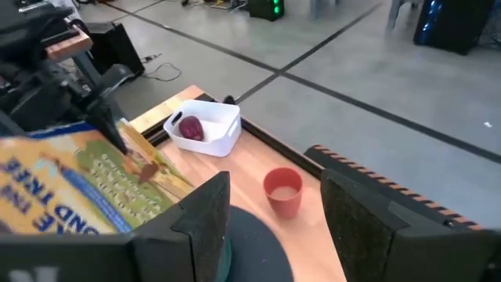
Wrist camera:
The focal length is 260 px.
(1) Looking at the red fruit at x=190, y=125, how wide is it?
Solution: 0.069 metres
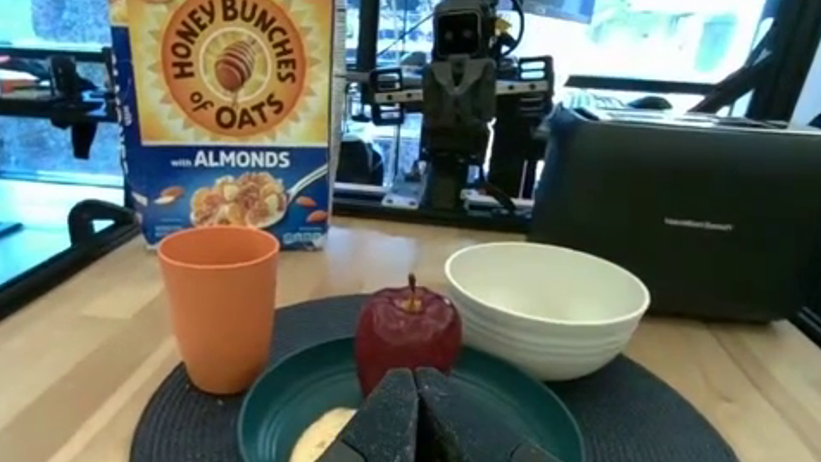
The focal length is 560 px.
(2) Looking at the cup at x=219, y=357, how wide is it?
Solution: 0.069 metres
